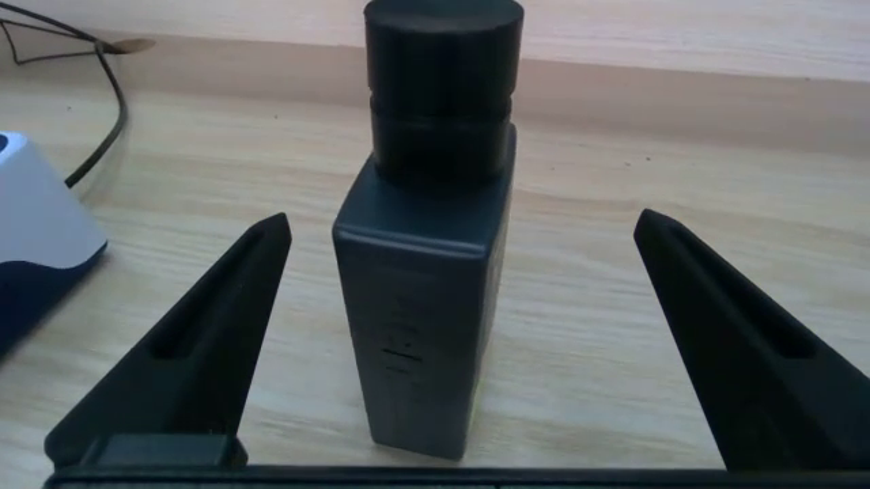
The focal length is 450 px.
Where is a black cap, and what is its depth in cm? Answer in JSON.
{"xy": [442, 42], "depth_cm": 7.9}
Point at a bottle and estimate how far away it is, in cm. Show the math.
Position in the image: (422, 222)
Edges: (339, 210), (505, 233)
Size in the image = √((505 − 339)² + (233 − 210)²) = 168 px
Physical size ≈ 3.6 cm
Distance from the camera = focal length × physical size ÷ size in the image = 450 × 3.6 ÷ 168 = 9.6 cm
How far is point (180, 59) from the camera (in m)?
0.424
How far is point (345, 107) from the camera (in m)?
0.345
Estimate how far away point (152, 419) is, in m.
0.064
